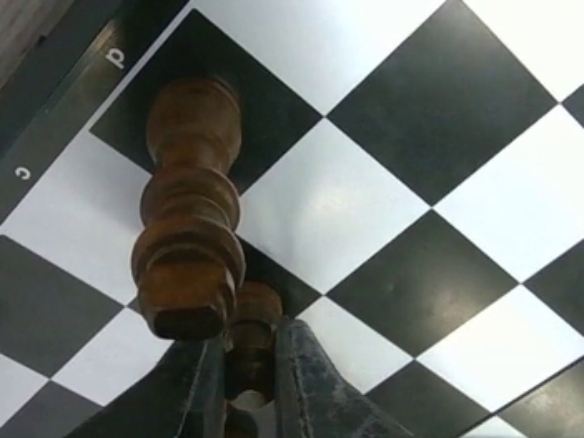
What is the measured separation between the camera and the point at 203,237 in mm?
96

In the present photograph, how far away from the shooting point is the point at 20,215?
14.5 cm

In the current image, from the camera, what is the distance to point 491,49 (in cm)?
13.1

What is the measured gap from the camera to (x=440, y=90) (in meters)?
0.135

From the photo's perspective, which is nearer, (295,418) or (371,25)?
(295,418)

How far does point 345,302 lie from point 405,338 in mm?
19

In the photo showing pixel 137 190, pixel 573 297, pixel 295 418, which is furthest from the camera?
pixel 573 297

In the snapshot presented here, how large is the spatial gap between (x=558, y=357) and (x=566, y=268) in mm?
28

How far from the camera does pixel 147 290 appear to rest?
9.3cm

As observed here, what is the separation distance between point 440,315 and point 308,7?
0.263ft

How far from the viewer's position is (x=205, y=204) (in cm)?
10.2

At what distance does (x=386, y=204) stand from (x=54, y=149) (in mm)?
67

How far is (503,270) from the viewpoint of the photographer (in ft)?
0.531

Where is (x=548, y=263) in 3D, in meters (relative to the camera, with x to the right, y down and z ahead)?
(0.057, 0.010, 0.162)

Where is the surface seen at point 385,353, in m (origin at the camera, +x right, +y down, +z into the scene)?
(0.022, 0.033, 0.175)

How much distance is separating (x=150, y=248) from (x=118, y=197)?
5.1 cm

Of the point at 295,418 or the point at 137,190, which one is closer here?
the point at 295,418

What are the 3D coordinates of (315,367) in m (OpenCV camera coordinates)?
(0.003, 0.022, 0.109)

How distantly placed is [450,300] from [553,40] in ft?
0.204

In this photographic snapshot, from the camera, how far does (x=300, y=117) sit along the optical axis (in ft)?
0.447

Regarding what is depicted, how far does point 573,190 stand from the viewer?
0.151 metres

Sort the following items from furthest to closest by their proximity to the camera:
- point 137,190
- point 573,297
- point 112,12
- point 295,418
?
point 573,297 > point 137,190 > point 112,12 > point 295,418

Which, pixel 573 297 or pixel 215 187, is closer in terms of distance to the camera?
pixel 215 187
